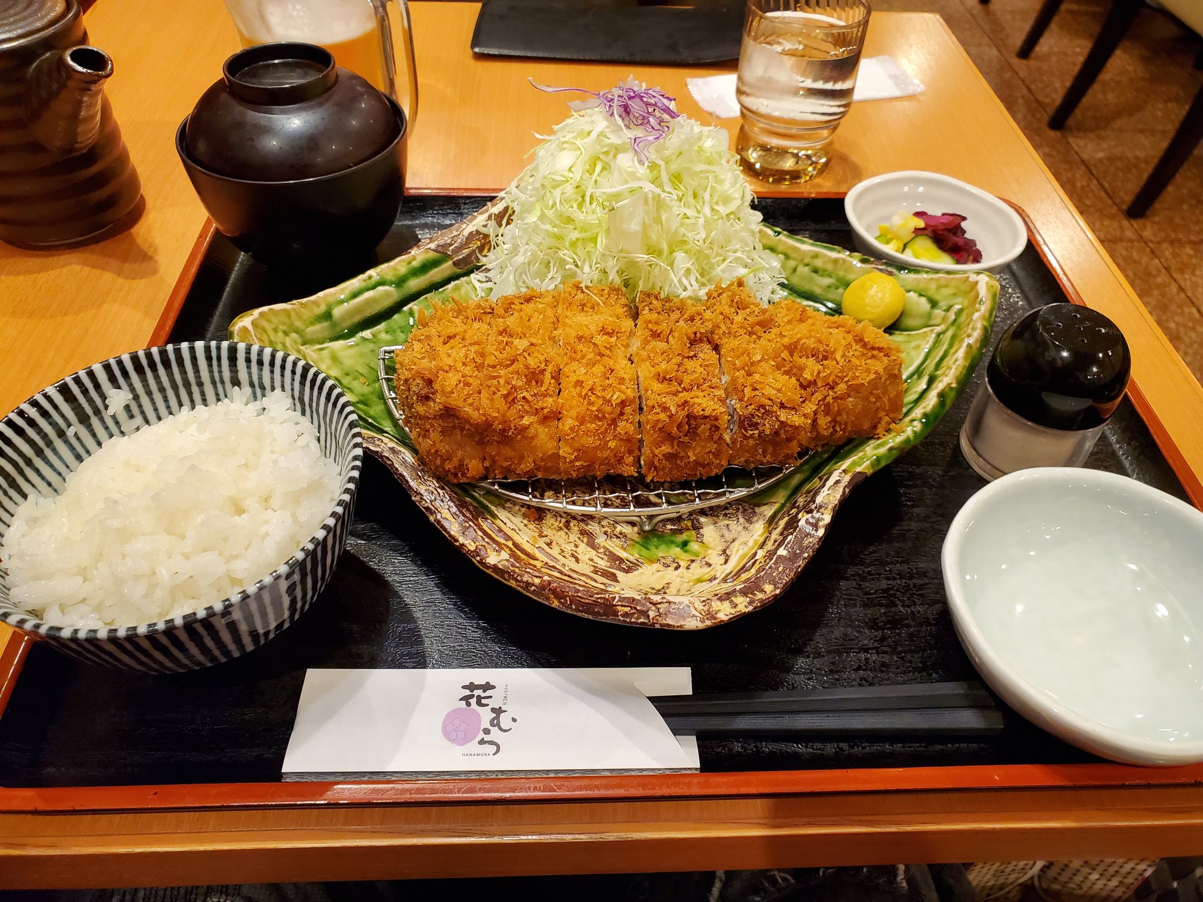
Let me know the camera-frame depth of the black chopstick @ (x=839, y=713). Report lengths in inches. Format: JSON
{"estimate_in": 11.7}

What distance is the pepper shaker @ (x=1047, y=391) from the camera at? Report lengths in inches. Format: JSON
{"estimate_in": 13.5}

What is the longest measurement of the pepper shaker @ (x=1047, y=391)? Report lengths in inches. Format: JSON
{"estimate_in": 3.0}

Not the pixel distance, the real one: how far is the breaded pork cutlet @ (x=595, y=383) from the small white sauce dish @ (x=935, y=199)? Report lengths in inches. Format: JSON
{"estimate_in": 9.5}

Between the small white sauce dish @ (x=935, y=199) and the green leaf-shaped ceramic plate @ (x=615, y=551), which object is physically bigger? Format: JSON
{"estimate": "green leaf-shaped ceramic plate"}

